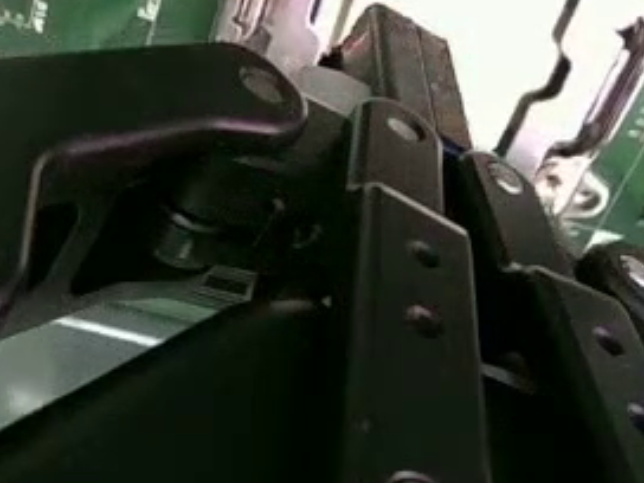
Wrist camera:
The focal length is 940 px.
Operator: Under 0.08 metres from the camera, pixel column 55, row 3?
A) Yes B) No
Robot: B)
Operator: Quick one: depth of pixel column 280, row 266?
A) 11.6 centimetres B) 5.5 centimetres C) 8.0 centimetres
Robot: A)
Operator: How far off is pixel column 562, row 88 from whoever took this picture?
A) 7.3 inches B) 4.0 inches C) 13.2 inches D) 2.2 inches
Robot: A)
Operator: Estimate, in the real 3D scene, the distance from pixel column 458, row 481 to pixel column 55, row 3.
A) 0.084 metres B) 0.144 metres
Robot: B)
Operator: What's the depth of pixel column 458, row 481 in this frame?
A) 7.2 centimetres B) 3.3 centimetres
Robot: A)
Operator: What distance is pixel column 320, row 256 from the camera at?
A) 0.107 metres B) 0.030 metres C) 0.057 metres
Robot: A)
